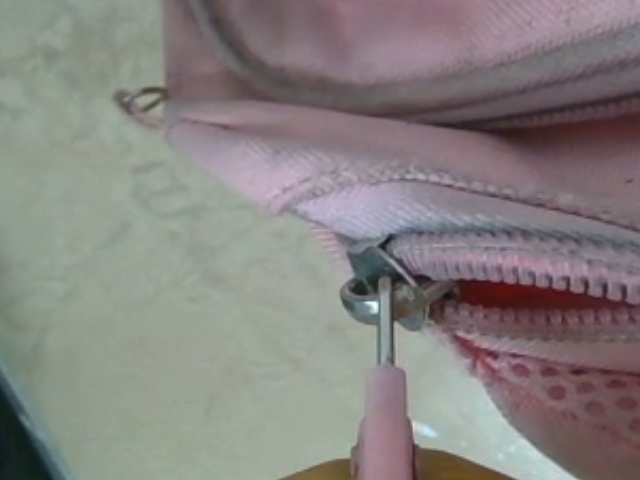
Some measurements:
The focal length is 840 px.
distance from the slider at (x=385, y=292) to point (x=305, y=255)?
They're about 16.3 centimeters apart.

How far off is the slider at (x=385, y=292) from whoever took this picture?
The depth is 10.7 centimeters.

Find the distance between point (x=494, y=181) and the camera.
Point (x=494, y=181) sits about 10.1 centimeters away.

